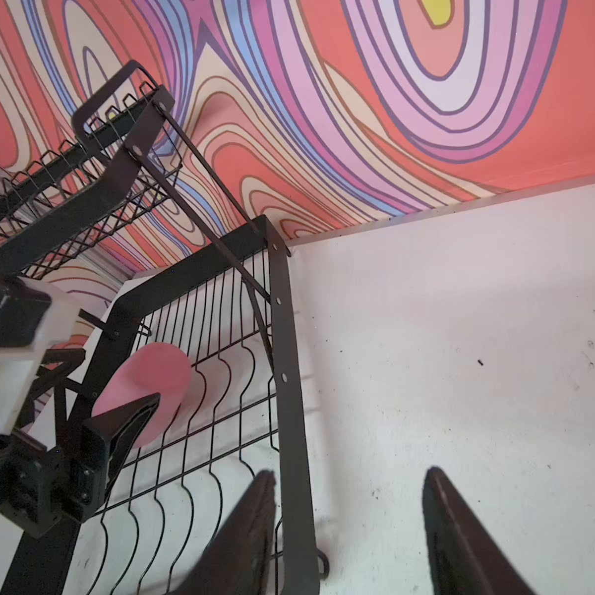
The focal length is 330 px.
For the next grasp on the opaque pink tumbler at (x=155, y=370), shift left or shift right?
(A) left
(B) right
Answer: (A) left
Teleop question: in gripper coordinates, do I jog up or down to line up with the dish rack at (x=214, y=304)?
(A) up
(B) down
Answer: (B) down
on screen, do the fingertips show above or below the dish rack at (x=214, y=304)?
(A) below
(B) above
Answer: (A) below
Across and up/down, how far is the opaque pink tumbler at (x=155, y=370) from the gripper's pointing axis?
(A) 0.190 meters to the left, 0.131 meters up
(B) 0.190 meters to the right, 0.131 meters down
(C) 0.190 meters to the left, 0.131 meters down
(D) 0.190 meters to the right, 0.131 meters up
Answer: (C) 0.190 meters to the left, 0.131 meters down
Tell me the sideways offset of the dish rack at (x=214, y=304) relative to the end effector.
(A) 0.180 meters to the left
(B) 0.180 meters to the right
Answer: (A) 0.180 meters to the left
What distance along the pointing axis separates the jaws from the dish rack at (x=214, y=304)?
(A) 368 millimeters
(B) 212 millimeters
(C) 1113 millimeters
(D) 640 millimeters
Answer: (A) 368 millimeters
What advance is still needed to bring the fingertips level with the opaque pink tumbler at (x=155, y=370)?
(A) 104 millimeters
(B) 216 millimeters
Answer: (B) 216 millimeters
